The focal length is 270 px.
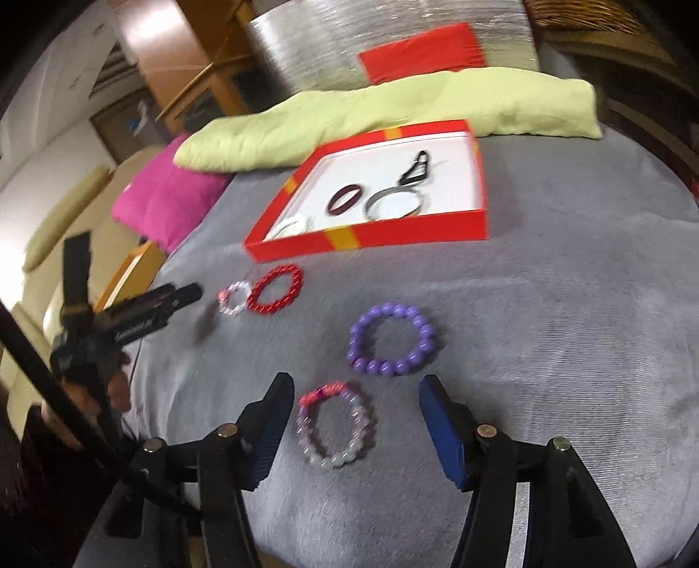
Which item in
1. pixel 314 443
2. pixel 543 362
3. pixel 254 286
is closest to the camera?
pixel 543 362

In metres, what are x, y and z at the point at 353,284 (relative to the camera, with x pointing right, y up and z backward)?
(-0.001, 0.019, -0.223)

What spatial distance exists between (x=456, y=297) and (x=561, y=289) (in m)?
0.081

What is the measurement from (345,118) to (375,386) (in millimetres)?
433

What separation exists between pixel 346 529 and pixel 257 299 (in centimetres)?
22.1

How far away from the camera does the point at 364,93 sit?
38.2 centimetres

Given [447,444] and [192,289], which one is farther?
[192,289]

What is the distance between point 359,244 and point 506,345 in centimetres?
15.7

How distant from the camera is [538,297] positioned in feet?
0.498

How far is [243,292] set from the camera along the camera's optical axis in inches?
11.09

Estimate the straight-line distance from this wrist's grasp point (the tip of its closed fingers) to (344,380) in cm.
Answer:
4.6

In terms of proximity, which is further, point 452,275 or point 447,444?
point 452,275

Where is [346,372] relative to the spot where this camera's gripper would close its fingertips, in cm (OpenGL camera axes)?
(-0.7, -0.7, -4.6)

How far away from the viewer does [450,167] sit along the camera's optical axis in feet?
0.912

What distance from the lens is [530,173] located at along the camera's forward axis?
23.7 cm

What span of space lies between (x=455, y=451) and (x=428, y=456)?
0.209 ft

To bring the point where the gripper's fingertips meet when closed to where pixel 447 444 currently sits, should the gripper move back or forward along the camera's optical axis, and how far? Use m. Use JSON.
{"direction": "back", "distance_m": 0.050}

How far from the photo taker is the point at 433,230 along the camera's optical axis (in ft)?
0.680

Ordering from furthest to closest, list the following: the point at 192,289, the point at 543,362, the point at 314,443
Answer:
the point at 192,289
the point at 314,443
the point at 543,362

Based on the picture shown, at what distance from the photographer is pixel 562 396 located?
0.363ft

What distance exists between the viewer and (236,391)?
0.201 meters

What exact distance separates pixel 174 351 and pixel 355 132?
43.3 centimetres

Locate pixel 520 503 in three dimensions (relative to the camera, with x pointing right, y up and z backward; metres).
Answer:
(0.085, -0.101, -0.090)

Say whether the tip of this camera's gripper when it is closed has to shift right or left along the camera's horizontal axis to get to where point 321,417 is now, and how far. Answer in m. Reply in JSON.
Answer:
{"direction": "left", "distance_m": 0.022}

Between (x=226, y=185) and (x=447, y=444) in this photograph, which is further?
(x=226, y=185)

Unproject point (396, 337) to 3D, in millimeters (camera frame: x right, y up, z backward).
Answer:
(28, -20, -177)

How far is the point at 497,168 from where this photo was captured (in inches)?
10.31
